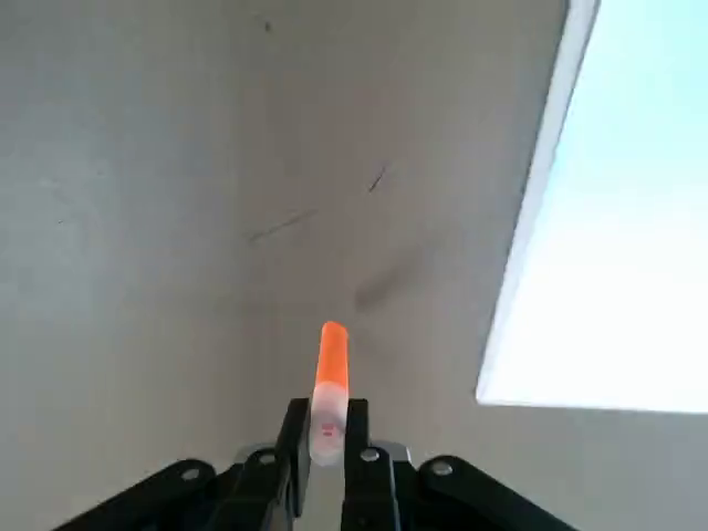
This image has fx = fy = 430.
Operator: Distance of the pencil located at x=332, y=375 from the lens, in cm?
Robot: The pencil located at x=332, y=375 sits about 17.6cm away.
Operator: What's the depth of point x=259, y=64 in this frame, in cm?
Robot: 22.7cm from the camera.
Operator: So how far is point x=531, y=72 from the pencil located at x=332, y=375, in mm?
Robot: 191mm or so.
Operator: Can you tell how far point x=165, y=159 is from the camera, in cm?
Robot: It's roughly 24.9cm from the lens.
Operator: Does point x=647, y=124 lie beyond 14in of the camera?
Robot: No.
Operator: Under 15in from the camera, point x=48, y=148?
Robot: Yes.
